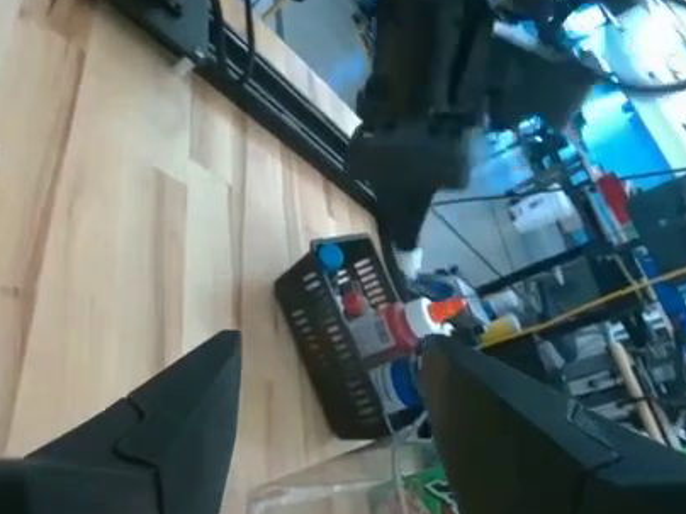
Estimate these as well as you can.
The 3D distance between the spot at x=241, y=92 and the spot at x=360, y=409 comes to 29 cm.
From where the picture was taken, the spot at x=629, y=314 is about 288 cm away.
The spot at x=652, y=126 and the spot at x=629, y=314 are 184 cm apart.
